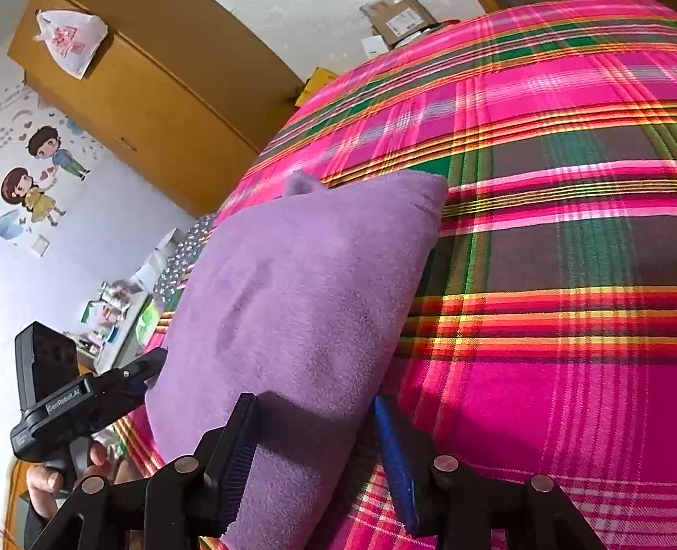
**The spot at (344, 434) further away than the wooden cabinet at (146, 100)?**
no

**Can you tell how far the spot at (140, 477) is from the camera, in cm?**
Maybe 22 centimetres.

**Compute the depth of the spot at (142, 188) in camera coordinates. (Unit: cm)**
Maybe 160 centimetres.

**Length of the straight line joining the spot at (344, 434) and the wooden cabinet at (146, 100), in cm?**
Estimated: 140 centimetres.

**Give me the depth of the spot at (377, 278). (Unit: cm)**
It's 13 centimetres away.

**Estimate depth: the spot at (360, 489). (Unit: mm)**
Depth: 111 millimetres.

